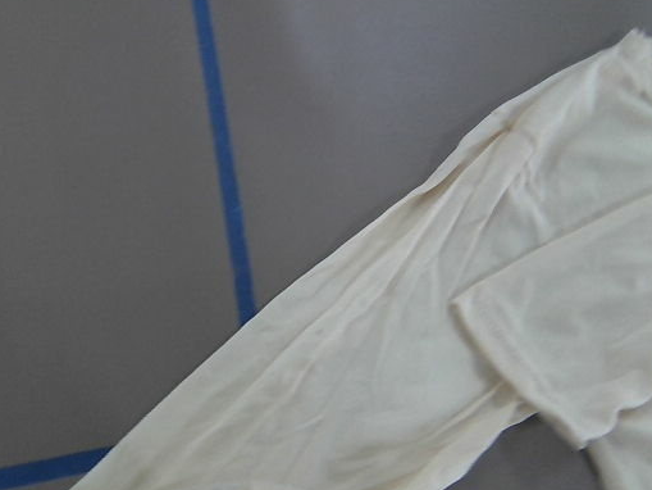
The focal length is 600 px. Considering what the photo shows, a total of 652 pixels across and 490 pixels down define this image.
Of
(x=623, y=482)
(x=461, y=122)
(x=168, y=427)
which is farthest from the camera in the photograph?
(x=461, y=122)

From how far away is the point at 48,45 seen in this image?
33.6 centimetres

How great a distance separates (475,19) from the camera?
40.5 centimetres

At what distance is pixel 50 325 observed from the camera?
0.293m

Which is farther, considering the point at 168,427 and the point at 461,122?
the point at 461,122

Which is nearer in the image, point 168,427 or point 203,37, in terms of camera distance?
point 168,427

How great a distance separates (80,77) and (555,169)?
0.292 m

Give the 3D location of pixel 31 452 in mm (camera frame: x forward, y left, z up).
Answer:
(275, 140, -98)

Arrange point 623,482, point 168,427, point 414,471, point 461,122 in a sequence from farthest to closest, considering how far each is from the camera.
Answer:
point 461,122
point 623,482
point 414,471
point 168,427

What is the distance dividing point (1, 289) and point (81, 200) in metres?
0.060

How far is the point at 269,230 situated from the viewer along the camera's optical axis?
33.1 cm

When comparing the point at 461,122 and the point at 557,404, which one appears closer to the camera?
the point at 557,404

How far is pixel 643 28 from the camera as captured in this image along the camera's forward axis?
43.4cm

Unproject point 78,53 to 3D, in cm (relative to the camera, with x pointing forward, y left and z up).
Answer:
(33.8, 14.3, 11.1)

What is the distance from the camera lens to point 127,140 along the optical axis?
329 millimetres

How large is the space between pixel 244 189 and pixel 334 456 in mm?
151

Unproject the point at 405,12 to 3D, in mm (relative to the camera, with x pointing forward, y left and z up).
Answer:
(395, -52, 152)

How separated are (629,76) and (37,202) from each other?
38.6 cm

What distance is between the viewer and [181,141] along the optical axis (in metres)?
0.336

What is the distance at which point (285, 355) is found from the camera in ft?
1.017

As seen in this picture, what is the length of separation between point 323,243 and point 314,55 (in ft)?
0.398

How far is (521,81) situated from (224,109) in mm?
196

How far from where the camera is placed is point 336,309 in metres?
0.323
